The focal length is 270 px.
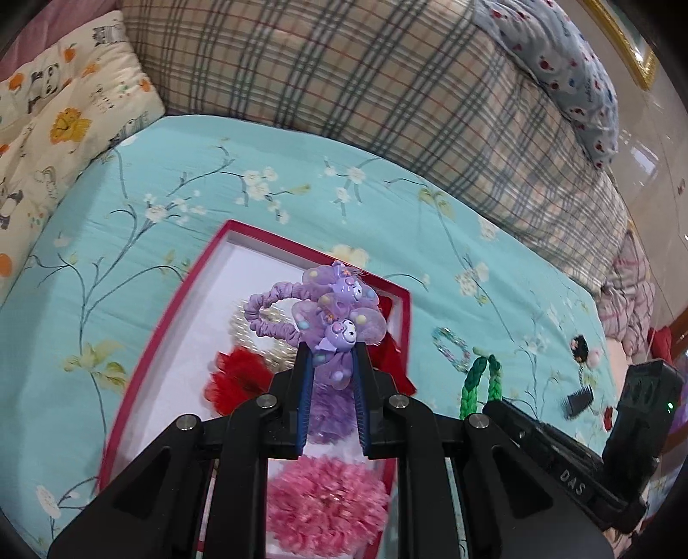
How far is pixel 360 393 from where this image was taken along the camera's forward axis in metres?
0.087

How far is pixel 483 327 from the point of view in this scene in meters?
0.341

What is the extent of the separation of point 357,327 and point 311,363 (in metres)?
0.029

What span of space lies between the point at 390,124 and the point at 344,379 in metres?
0.368

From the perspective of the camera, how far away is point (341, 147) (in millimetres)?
357

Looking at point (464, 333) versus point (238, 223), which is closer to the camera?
point (238, 223)

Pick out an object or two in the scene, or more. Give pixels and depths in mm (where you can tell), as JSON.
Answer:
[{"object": "plaid pillow", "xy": [366, 86], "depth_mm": 297}, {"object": "red-rimmed white tray", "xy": [181, 297], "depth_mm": 197}, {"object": "black comb", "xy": [578, 400]}, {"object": "small black charm", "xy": [581, 346]}, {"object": "red scrunchie", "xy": [237, 381], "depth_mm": 178}, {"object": "purple cartoon hair tie", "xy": [331, 314]}]

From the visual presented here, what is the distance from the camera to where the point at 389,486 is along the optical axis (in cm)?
16.1

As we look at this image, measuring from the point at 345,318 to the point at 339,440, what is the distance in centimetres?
13.9

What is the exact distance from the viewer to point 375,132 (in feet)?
1.165

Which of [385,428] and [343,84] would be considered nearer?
[385,428]

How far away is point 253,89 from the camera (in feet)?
0.997

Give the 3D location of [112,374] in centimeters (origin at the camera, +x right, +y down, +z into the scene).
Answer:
(-17.9, 7.6, 15.3)

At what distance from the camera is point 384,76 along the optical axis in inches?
11.07

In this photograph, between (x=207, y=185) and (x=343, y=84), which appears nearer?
(x=207, y=185)

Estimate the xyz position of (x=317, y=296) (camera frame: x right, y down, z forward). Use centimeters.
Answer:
(-0.6, 0.7, 12.6)

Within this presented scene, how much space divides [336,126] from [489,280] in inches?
13.38

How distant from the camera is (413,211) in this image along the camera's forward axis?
357mm
